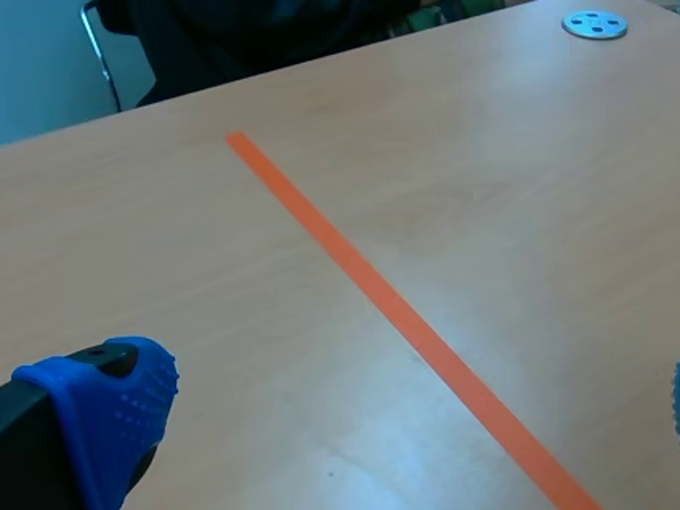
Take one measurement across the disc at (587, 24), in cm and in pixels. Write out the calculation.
Real span ≈ 7.2 cm
Opposite edges: (562, 24), (627, 24)
Apparent span = 627 - 562 = 65 px
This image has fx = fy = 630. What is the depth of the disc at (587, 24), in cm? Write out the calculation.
Depth = focal length · real span / apparent span = 630 · 7.2 / 65 = 69.8 cm
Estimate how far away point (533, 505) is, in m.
0.328
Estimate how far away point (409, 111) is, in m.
0.567
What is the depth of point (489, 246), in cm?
45.5
